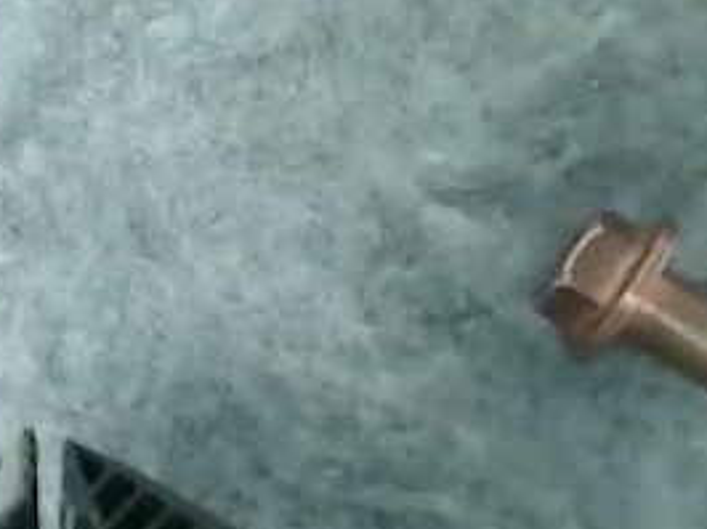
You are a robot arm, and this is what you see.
- depth reading for the point at (604, 184) (cm): 16
- distance camera to the point at (312, 410) (cm): 15
- the point at (583, 105) distance to camera (cm): 16
- estimated 3D distance, the point at (312, 410) to the point at (562, 442) (cm): 3
- camera depth of the point at (562, 78) (cm): 17
- the point at (190, 243) depth (cm): 16
